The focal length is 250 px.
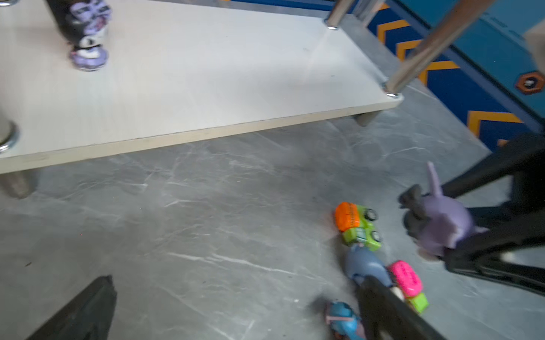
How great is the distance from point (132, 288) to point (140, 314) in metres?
0.019

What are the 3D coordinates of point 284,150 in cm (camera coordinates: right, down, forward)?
(1.4, -2.6, 34.4)

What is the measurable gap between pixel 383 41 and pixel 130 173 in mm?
804

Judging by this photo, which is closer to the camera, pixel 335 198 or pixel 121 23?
pixel 121 23

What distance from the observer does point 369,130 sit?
45.2cm

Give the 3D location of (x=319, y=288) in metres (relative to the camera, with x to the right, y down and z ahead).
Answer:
(0.043, 0.107, 0.269)

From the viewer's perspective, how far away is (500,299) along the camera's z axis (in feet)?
1.218

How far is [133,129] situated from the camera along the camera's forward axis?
19.0 cm

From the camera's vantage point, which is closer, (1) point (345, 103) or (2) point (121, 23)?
(2) point (121, 23)

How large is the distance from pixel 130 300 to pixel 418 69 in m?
0.420

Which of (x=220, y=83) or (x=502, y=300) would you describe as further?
(x=502, y=300)

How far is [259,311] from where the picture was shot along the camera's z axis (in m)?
0.233

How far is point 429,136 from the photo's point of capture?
1.722 ft

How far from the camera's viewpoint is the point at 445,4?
656 millimetres

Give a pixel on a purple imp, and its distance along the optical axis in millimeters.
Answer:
(440, 226), 163 millimeters

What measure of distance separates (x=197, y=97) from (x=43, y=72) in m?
0.128

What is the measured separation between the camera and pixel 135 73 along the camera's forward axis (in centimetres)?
21.8

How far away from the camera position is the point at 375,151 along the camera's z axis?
42.8 centimetres
